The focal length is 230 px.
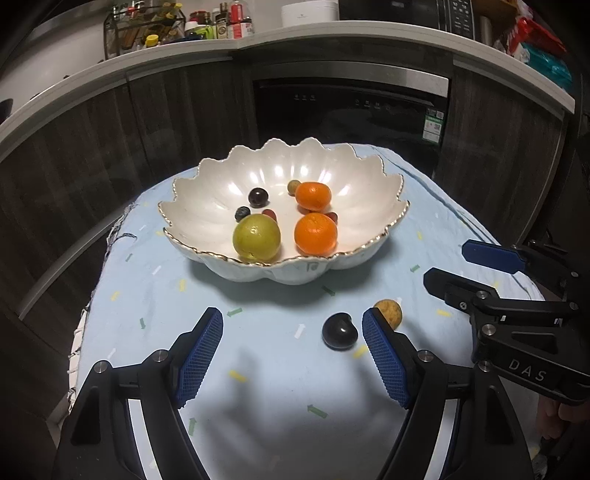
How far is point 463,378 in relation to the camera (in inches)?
2.21

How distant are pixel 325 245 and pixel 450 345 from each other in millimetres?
156

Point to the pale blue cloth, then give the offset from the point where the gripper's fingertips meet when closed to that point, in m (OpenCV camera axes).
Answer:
[148,288], offset (-0.162, 0.006, 0.088)

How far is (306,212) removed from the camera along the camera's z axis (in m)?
0.29

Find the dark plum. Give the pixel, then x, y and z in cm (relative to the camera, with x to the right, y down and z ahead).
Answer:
(339, 331), at (3.7, 5.9, 16.0)

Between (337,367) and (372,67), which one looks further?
(372,67)

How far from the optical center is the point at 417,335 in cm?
16.6

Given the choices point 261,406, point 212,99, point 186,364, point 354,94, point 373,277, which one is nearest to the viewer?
point 186,364

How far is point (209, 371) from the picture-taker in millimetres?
157

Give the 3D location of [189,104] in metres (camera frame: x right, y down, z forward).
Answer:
(-0.288, -0.422, 0.498)

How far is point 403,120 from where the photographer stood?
0.43m

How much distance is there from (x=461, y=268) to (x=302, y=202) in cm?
21.3

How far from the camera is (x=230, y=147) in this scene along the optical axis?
0.70m

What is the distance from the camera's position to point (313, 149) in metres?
0.34

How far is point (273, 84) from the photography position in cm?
55.7

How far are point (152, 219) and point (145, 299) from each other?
16.2cm

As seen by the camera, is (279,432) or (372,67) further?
(372,67)

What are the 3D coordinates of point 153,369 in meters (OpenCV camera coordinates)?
(-0.049, 0.042, 0.063)

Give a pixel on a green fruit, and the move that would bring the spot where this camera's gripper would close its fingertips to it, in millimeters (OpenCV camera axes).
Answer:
(256, 237), offset (-31, -48, 75)

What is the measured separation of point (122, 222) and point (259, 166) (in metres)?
0.26

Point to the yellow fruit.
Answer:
(389, 312)
